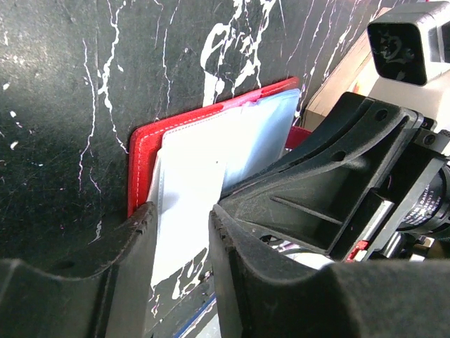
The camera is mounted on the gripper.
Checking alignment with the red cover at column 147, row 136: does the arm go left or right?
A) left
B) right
A)
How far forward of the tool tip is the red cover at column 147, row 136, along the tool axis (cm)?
0.8 cm
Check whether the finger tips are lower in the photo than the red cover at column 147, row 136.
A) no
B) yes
B)
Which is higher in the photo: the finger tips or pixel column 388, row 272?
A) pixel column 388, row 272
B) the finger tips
B)
